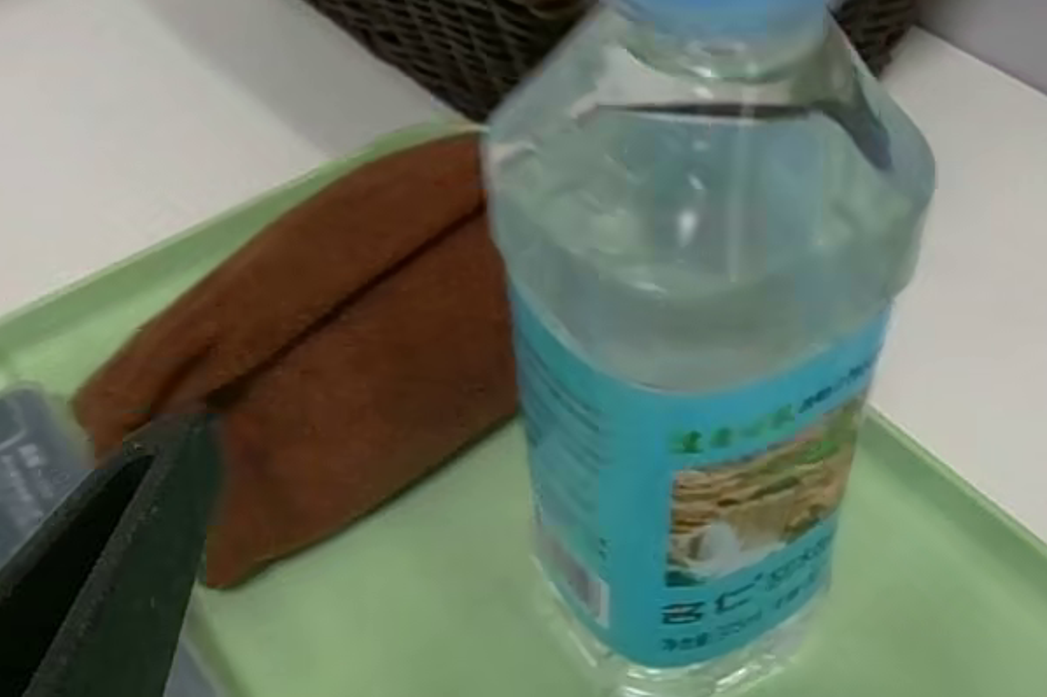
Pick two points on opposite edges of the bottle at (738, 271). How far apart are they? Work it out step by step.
Actual size ~ 6.2 cm
Edge pixels: (511, 302), (915, 248)
Size in pixels = sqrt((915 - 511)**2 + (302 - 248)**2) = 408 px
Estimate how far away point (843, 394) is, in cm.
18.8
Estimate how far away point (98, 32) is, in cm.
45.4
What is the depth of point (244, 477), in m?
0.25
